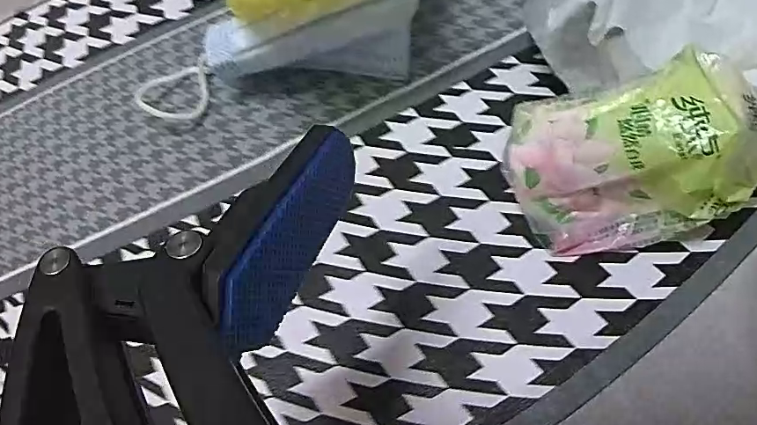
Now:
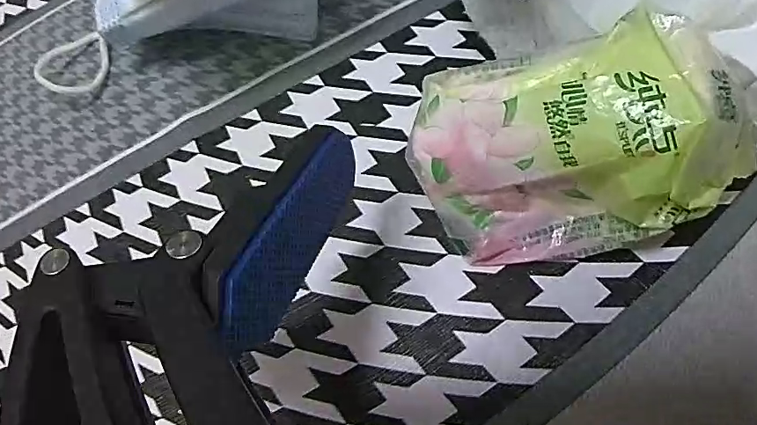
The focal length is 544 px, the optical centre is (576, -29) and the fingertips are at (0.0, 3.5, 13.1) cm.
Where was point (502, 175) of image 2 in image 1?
[583, 179]
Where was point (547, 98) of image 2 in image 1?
[620, 117]
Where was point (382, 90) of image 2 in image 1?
[469, 120]
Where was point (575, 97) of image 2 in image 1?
[641, 115]
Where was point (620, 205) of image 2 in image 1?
[674, 201]
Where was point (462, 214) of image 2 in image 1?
[547, 214]
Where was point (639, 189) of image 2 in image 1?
[689, 186]
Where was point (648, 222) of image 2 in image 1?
[696, 214]
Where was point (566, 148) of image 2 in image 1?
[635, 155]
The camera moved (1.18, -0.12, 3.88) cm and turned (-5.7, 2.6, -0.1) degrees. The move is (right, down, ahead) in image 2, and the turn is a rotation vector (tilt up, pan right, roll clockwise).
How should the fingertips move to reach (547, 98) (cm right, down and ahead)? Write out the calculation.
In image 1: (620, 117)
Lens distortion: small
Corrected for the turn = (620, 117) rotated by (5.7, -2.6, 0.1) degrees = (594, 60)
Disparity in x = 594 − 547 = 47 px
Pixels from centre = 594 − 576 = 18 px
Depth = (focal length × move right − pixels from centre × move ahead) / disparity = (544 × 1.18 − 18 × 3.88) / 47 = (641.92 − 69.84) / 47 = 572.08 / 47 = 12.2 cm
Right of the camera = (x − centre x) × depth / focal length = (547 − 576) × 12.2 / 544 = -0.7 cm
Down from the camera = (y − centre y) × depth / focal length = (98 − (-29)) × 12.2 / 544 = 2.8 cm
Offset = (right, down, depth) − fingertips = (-0.7, 2.8, 12.2) − (0.0, 3.5, 13.1) = (-0.7, -0.7, -0.9) cm
If I closed now, would that point be between the fingertips? yes
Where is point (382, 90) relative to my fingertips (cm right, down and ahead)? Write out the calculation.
In image 1: (469, 120)
Lens distortion: too large to triangulate
Estimated depth ≈ 15.8 cm
Right of the camera ≈ -6.0 cm
Down from the camera ≈ 3.7 cm
Offset = (right, down, depth) − fingertips = (-6.0, 3.7, 15.8) − (0.0, 3.5, 13.1) = (-6.0, 0.2, 2.7) cm
If I closed now, would that point be between the fingertips? no
